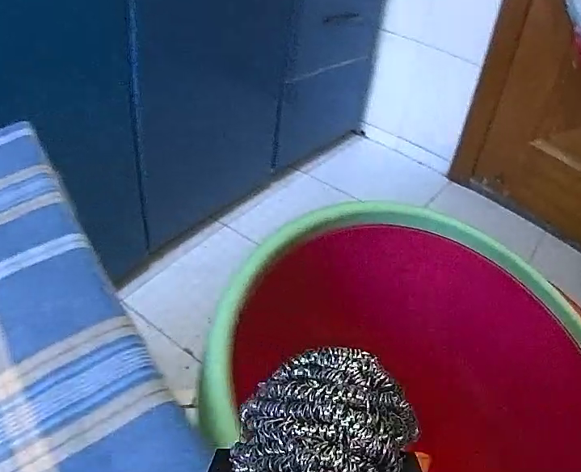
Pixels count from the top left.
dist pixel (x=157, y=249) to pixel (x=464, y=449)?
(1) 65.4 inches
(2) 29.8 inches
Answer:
(2)
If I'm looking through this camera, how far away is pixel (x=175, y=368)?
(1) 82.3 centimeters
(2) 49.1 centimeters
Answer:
(1)
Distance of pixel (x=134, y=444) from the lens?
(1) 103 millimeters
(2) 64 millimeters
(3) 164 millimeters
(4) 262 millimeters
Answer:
(3)
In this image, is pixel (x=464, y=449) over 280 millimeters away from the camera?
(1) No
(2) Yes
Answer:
(2)
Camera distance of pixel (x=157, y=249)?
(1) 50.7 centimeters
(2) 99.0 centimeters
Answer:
(2)
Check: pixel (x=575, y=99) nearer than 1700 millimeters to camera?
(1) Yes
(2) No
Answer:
(1)
